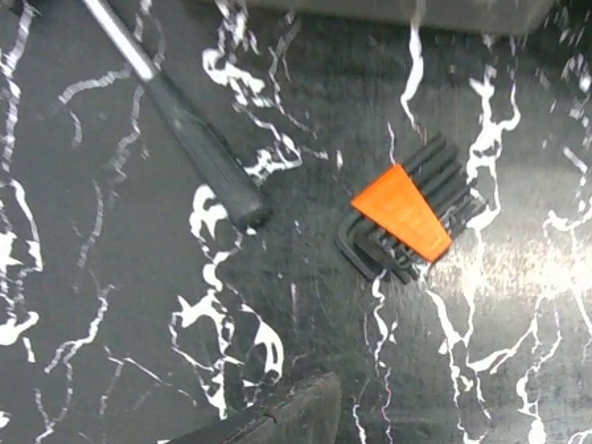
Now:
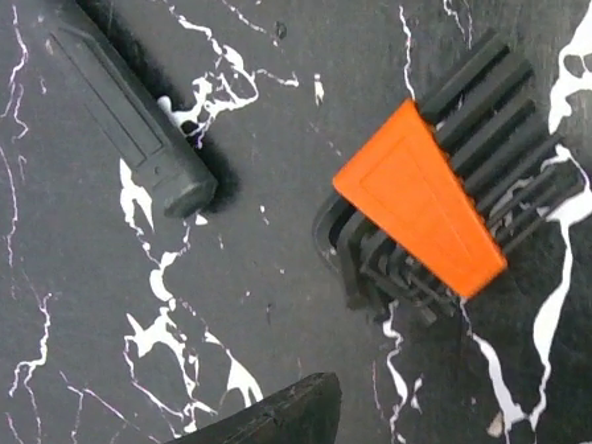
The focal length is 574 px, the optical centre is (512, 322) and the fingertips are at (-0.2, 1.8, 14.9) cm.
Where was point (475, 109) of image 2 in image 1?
[431, 169]
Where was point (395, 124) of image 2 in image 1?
[391, 174]
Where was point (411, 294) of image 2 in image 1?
[394, 267]
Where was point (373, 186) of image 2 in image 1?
[377, 203]
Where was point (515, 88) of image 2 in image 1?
[452, 160]
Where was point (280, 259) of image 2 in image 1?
[306, 254]
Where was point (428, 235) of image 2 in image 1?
[411, 228]
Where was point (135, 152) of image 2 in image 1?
[226, 184]
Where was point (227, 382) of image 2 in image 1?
[255, 339]
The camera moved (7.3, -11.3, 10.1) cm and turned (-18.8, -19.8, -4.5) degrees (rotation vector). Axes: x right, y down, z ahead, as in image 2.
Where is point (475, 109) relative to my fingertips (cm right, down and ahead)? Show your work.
In image 1: (431, 169)
Lens distortion: small
With the camera's turn undone = (431, 169) rotated by (18.8, 19.8, 4.5) degrees = (660, -66)
Shift in x = 660 - 475 = 185 px
Pixels from centre = 660 - 512 = 148 px
Depth = (focal length * move right - pixels from centre * move ahead) / shift = (574 * 7.3 - 148 * 10.1) / 185 = (4190.2 - 1494.8) / 185 = 2695.4 / 185 = 14.6 cm
Right of the camera = (x - centre x) * depth / focal length = (475 - 512) * 14.6 / 574 = -0.9 cm
Down from the camera = (y - centre y) * depth / focal length = (109 - 322) * 14.6 / 574 = -5.4 cm
Offset = (right, down, depth) - fingertips = (-0.9, -5.4, 14.6) - (-0.2, 1.8, 14.9) = (-0.7, -7.2, -0.3) cm
Between the fingers? no
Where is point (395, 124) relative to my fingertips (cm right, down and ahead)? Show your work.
In image 1: (391, 174)
Lens distortion: small
With the camera's turn undone = (391, 174) rotated by (18.8, 19.8, 4.5) degrees = (612, -56)
Shift in x = 612 - 395 = 217 px
Pixels from centre = 612 - 512 = 100 px
Depth = (focal length * move right - pixels from centre * move ahead) / shift = (574 * 7.3 - 100 * 10.1) / 217 = (4190.2 - 1010) / 217 = 3180.2 / 217 = 14.7 cm
Right of the camera = (x - centre x) * depth / focal length = (395 - 512) * 14.7 / 574 = -3.0 cm
Down from the camera = (y - centre y) * depth / focal length = (124 - 322) * 14.7 / 574 = -5.1 cm
Offset = (right, down, depth) - fingertips = (-3.0, -5.1, 14.7) - (-0.2, 1.8, 14.9) = (-2.8, -6.9, -0.2) cm
Between the fingers? no
